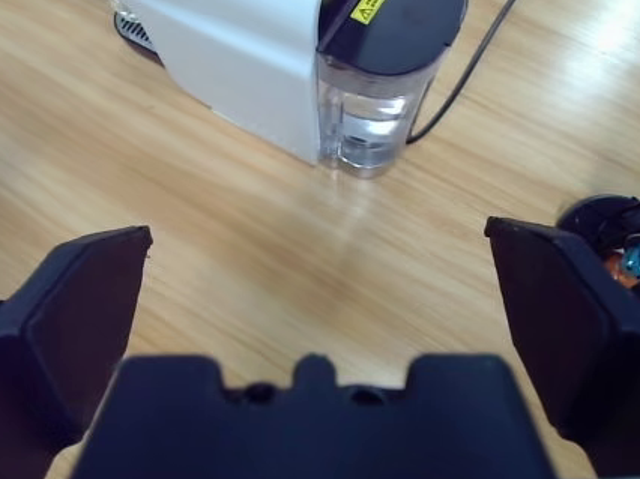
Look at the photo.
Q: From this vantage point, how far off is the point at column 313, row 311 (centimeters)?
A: 40.4cm
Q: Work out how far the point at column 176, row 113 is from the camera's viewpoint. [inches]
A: 18.2in
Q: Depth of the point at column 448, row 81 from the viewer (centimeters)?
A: 46.3cm
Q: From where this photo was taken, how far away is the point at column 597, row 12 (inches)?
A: 18.9in
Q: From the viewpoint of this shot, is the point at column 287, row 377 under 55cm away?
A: yes
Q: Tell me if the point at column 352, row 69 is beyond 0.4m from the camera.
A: no
